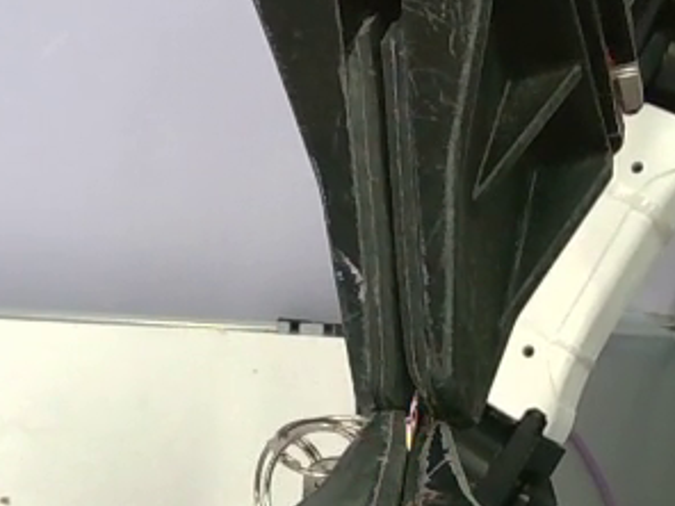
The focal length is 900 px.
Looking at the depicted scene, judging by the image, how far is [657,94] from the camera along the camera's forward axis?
46.1 cm

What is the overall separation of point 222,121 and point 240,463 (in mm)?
268

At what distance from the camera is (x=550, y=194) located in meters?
0.170

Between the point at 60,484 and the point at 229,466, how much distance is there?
0.114 m

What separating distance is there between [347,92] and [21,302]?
737mm

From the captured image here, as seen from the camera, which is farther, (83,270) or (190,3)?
(83,270)

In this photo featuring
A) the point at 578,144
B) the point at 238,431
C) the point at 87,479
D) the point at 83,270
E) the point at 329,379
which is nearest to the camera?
the point at 578,144

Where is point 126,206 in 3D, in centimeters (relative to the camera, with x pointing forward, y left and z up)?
(77.4, 17.3, 3.7)

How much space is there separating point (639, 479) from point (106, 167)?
0.491 m

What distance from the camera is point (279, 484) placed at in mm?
637

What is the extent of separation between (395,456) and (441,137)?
0.163 ft

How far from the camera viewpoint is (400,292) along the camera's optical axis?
141 mm

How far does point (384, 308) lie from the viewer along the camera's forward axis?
5.50 inches

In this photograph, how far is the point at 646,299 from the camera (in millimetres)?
826

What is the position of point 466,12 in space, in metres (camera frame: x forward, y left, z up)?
(0.137, -0.020, 0.036)

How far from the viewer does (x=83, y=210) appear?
777 mm

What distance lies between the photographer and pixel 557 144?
0.565 feet

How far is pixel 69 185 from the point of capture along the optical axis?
0.763m

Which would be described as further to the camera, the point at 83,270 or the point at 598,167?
the point at 83,270

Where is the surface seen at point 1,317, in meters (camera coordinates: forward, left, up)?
(0.792, 0.283, -0.057)

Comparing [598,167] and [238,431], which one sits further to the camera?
[238,431]

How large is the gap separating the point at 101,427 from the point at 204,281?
0.610ft

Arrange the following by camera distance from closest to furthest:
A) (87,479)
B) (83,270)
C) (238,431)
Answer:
(87,479) < (238,431) < (83,270)
